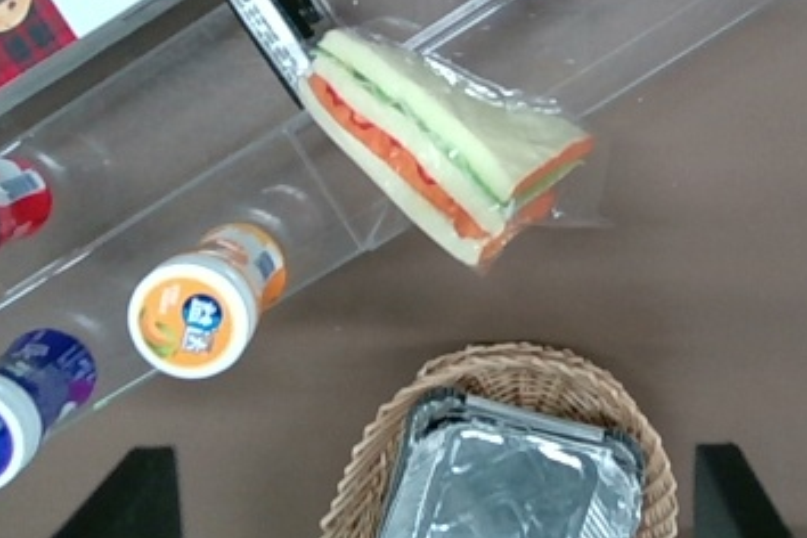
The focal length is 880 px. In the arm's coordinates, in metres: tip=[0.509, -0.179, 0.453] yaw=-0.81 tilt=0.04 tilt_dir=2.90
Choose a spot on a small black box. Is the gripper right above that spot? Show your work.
Small black box: at (279, 35)
Where the gripper would land: (497, 204)
Offset right in the image ≈ -0.118 m
Offset up in the image ≈ 0.069 m
Image right, in the arm's axes = (cos(yaw), sin(yaw)) = (cos(-0.81), sin(-0.81)) = (0.689, -0.724)
Image up, in the arm's axes = (-sin(yaw), cos(yaw)) = (0.724, 0.689)
Move = offset right * image right + offset up * image up = -0.118 * (0.689, -0.724) + 0.069 * (0.724, 0.689) = (-0.031, 0.133) m
New position = tip + move = (0.509, -0.179) + (-0.031, 0.133) = (0.478, -0.046) m
Length of the move = sqrt((-0.031)^2 + 0.133^2) = 0.137 m
Lined up (within 0.02 m)? 0.137 >= 0.02, so no
